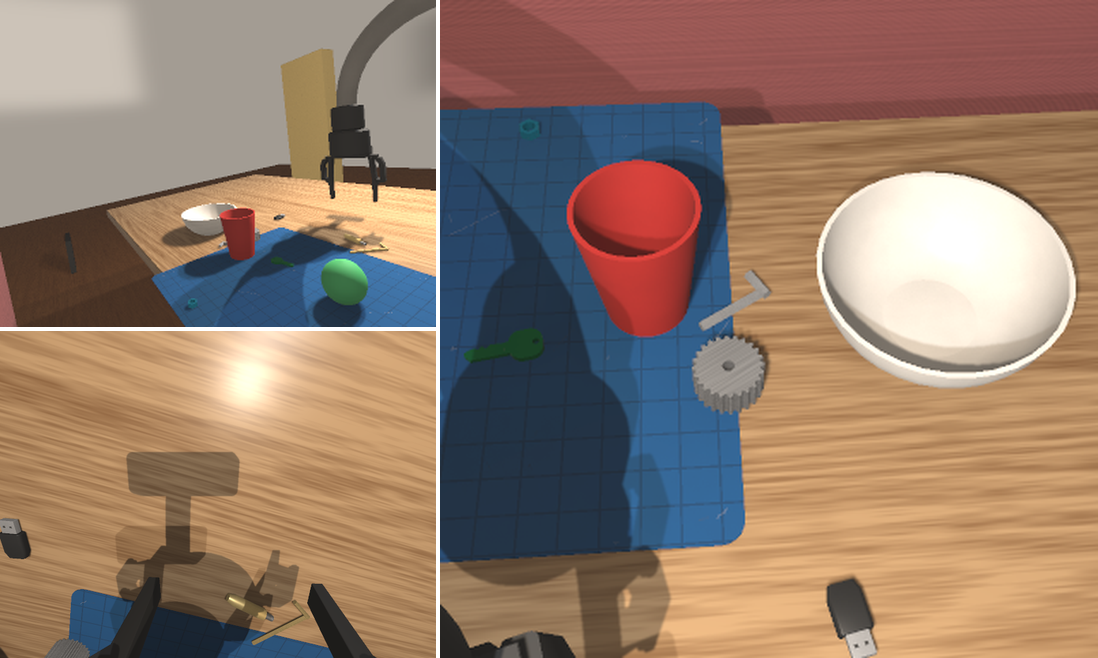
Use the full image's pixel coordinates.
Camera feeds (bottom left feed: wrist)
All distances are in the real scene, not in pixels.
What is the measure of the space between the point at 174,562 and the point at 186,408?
13.0cm

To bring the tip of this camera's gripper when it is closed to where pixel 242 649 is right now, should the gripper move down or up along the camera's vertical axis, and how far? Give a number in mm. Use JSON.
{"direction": "down", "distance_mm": 117}

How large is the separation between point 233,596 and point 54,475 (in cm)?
18.3

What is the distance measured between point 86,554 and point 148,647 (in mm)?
129

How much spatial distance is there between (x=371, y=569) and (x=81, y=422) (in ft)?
0.875

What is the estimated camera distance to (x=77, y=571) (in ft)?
0.617

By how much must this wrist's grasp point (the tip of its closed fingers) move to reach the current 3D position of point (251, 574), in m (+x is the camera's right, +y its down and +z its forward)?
(0.021, 0.020, 0.074)

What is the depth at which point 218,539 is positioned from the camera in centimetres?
17.2

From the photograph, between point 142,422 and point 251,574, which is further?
point 251,574

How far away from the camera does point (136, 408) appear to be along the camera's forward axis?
138mm

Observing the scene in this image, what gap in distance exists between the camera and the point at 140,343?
0.125m

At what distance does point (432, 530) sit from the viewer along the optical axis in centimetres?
16.5

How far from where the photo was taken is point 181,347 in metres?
0.125

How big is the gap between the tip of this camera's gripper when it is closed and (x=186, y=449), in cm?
9.9

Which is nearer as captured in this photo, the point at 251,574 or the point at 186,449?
the point at 186,449

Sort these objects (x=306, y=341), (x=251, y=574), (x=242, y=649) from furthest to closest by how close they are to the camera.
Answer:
(x=242, y=649)
(x=251, y=574)
(x=306, y=341)

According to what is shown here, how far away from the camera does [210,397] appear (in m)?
0.135

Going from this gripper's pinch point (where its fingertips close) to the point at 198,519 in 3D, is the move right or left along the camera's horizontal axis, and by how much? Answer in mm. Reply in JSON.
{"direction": "left", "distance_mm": 25}

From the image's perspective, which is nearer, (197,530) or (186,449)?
(186,449)

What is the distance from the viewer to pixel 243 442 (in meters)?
0.144

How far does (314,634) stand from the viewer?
8.26 inches

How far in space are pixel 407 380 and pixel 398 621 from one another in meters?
0.223

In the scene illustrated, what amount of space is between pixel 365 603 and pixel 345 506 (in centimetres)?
11.1

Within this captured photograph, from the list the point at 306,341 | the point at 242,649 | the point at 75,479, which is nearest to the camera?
the point at 306,341

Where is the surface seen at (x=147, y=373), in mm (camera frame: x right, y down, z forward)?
(-46, -79, 130)

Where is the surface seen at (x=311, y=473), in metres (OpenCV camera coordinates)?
(0.071, -0.016, 0.151)

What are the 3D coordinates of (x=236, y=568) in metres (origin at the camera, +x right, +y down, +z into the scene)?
(0.017, 0.068, 0.183)
